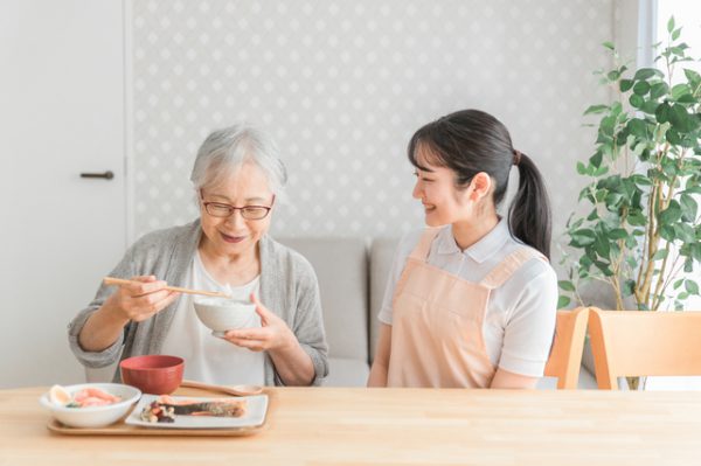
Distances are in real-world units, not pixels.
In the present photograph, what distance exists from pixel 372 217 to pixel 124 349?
6.15ft

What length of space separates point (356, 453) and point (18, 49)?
3.09 m

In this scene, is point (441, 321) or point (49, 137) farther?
point (49, 137)

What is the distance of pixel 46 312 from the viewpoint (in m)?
3.57

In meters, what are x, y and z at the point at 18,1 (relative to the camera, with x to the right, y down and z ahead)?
(-1.55, -1.08, 3.48)

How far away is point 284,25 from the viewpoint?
346 cm

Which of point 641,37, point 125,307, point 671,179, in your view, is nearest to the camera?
point 125,307

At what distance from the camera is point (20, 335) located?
3.58 metres

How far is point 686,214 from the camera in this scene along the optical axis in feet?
8.12

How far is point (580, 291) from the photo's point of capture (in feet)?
10.3

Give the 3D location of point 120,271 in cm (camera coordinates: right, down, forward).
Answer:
(-55, 9, 179)

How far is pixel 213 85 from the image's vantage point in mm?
3486

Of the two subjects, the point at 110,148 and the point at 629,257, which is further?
the point at 110,148

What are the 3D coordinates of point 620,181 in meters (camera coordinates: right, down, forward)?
(0.92, -0.17, 2.53)

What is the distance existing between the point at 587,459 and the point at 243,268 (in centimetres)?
97

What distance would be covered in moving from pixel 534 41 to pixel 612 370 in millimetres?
2228

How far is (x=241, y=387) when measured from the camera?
1.43 metres

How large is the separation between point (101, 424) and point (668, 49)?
213cm

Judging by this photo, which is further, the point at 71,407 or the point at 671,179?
the point at 671,179

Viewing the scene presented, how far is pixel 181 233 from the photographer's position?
1.83m

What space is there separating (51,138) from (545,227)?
266 centimetres

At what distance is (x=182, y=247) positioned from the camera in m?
1.80

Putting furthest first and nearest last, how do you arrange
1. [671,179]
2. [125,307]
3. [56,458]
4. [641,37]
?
[641,37] > [671,179] > [125,307] > [56,458]
